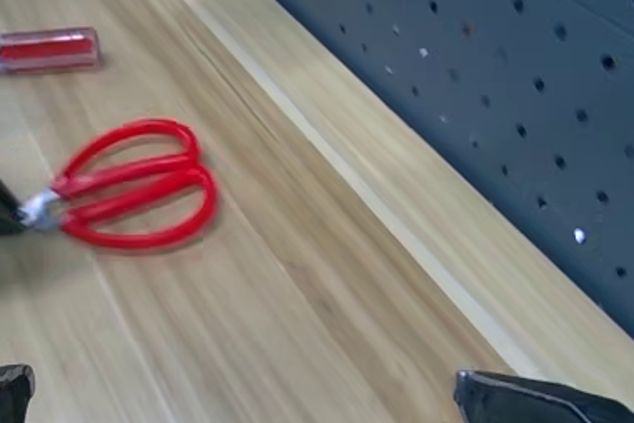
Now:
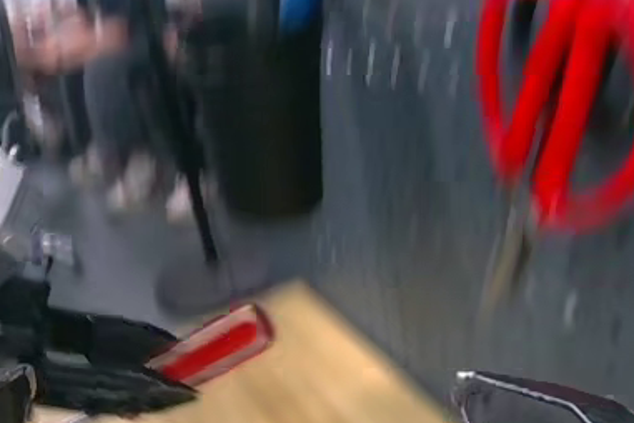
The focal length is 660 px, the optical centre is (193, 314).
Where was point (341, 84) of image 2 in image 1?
out of view
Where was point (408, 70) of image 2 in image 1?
out of view
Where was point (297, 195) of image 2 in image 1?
out of view
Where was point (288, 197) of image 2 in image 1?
out of view
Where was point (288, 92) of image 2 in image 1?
out of view
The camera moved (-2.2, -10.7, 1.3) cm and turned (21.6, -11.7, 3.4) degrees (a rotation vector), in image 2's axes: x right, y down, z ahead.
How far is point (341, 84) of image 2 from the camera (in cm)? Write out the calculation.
Same point in image 1: out of view, so can't triangulate
Depth ≈ 41.8 cm
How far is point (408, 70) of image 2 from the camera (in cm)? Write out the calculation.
Same point in image 1: out of view, so can't triangulate
Depth ≈ 35.0 cm
